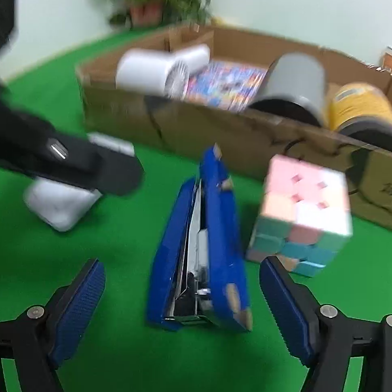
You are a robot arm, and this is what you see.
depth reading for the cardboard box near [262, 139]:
19.7 cm
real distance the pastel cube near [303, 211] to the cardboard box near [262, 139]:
8.7 cm
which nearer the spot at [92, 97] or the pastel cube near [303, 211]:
the pastel cube near [303, 211]
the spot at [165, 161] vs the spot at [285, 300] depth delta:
16.0 cm
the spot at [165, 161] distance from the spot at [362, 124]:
18.6 cm
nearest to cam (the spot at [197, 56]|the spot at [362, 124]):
the spot at [362, 124]
